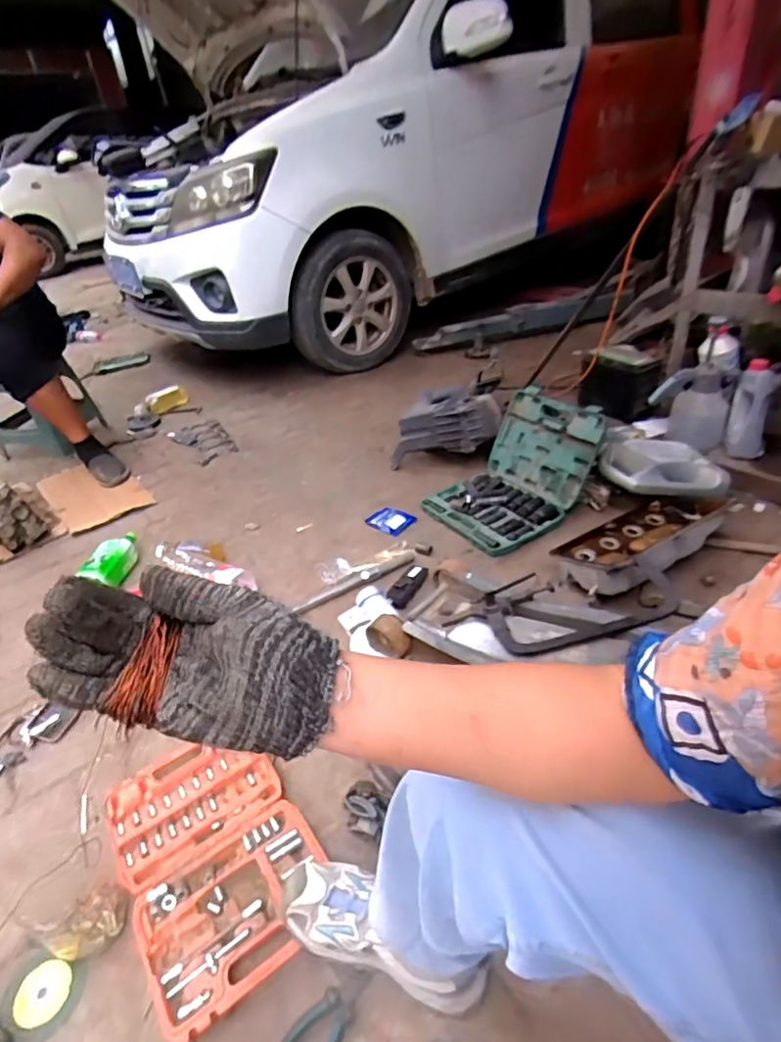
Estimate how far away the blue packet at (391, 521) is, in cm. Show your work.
Endpoints: (365, 523), (417, 518)
Actual size ≈ 14.3 cm
Size in the image = √((417 - 365)² + (523 - 518)²) = 52 px
Focal length ≈ 560 px
Depth = focal length · actual size / size in the image = 560 · 14.3 / 52 = 154.0 cm
